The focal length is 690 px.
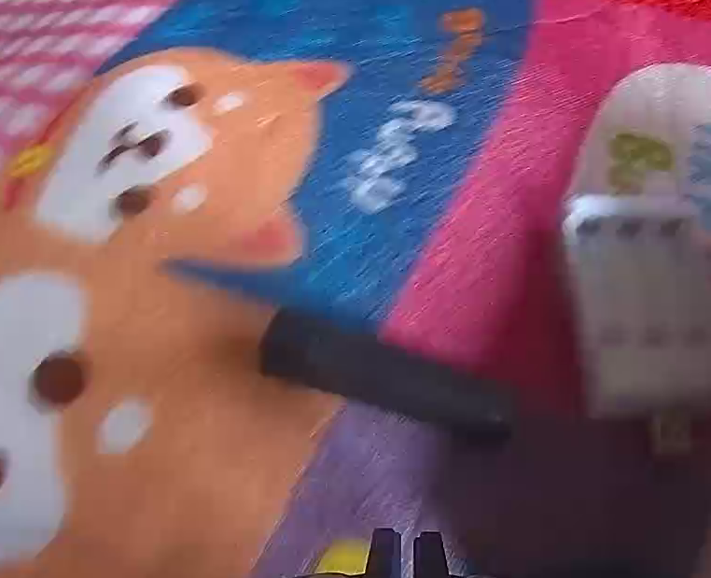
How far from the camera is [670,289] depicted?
0.21 meters

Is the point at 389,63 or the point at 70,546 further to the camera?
the point at 389,63

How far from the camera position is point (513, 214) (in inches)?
9.84

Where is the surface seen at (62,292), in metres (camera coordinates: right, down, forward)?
(-0.110, -0.001, 0.245)

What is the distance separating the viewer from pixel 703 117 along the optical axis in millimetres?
258

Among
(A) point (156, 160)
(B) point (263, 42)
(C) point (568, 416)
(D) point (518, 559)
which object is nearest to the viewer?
(D) point (518, 559)

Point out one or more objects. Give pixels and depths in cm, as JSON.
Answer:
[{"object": "mat", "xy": [204, 405], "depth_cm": 21.3}, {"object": "white charger", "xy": [649, 303], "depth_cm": 20.6}, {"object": "black stick", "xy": [382, 372], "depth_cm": 19.9}]

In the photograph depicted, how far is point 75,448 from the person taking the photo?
0.21 meters

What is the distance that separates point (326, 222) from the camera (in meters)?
0.25

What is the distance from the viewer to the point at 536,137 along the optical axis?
0.27 meters

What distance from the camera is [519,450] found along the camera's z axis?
0.20 metres

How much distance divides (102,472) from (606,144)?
0.740 feet

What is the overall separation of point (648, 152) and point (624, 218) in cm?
5.5

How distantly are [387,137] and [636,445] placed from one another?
0.507ft

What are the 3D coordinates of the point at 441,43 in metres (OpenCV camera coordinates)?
(0.038, -0.115, 0.308)

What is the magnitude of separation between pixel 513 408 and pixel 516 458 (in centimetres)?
1.6

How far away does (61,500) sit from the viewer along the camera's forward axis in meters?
0.20

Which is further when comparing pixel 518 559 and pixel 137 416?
pixel 137 416
